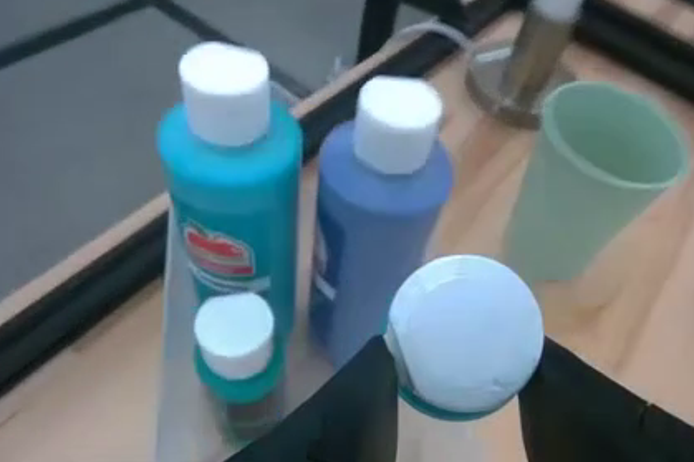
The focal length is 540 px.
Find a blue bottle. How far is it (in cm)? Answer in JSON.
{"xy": [385, 158], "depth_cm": 18.7}
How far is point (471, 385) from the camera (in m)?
0.089
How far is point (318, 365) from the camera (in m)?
0.287
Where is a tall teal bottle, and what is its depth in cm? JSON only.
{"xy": [231, 134], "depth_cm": 17.6}
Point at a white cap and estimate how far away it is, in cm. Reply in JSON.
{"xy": [222, 68], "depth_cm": 16.8}
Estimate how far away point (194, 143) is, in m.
0.179
